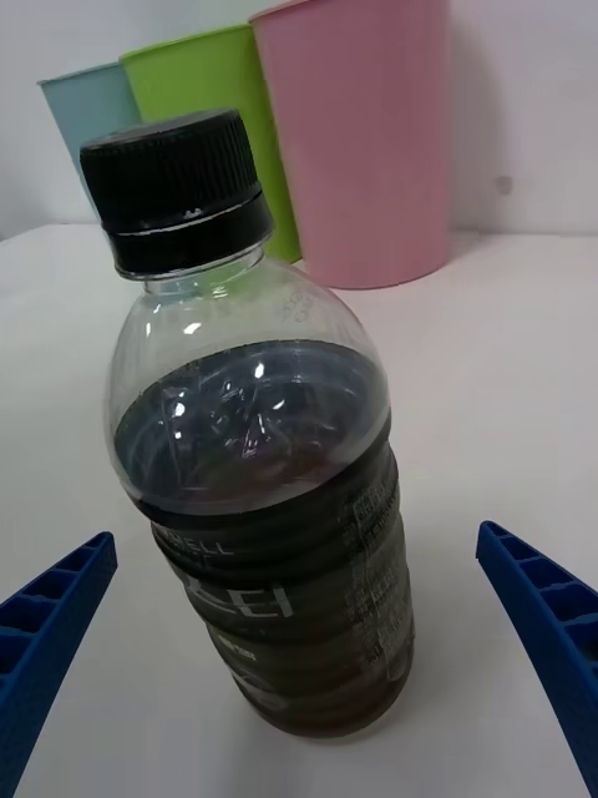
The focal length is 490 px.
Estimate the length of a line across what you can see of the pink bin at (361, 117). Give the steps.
Real size ≈ 14.2 cm
Opposite edges: (280, 144), (447, 144)
Apparent size = 447 - 280 = 167 px
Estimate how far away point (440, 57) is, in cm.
37.0
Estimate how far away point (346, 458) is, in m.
0.102
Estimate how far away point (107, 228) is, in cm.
8.7
